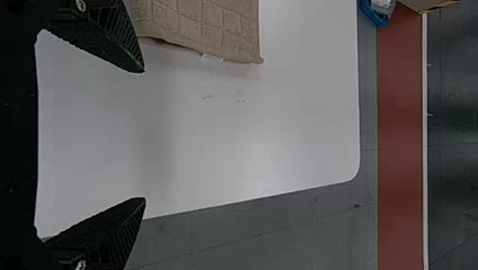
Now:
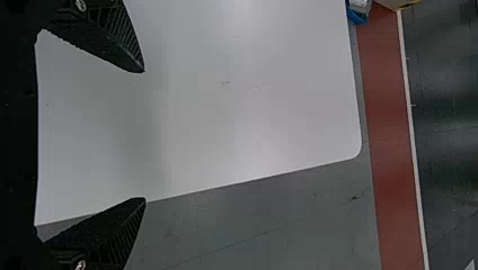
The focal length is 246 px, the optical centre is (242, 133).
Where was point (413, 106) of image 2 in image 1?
[429, 115]
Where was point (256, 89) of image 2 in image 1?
[244, 105]
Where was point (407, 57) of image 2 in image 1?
[429, 64]
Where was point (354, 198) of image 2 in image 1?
[356, 206]
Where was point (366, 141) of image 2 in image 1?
[375, 148]
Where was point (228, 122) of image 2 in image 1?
[208, 141]
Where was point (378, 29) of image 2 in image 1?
[400, 32]
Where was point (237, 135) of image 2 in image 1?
[217, 155]
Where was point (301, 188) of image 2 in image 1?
[302, 192]
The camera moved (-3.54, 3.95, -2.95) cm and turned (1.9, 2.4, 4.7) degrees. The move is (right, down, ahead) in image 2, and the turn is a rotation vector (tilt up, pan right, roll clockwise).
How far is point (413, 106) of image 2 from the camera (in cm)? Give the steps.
Match in image 1: (429, 115)
Lens distortion: small
Corrected for the turn = (429, 115) rotated by (-1.9, -2.4, -4.7) degrees = (411, 109)
Parallax in y = 109 − 106 = 3 px, too small to triangulate
Depth ≈ 265.3 cm
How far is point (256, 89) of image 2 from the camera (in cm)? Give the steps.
Match in image 1: (244, 105)
Lens distortion: small
Corrected for the turn = (244, 105) rotated by (-1.9, -2.4, -4.7) degrees = (232, 114)
Parallax in y = 114 − 89 = 25 px
Pixels from centre = 114 − 133 = -19 px
Depth = (focal length × move down − pixels from centre × move ahead) / parallax = (246 × 3.95 − (-19) × (-2.95)) / 25 = (971.7 − 56.05) / 25 = 915.65 / 25 = 36.6 cm
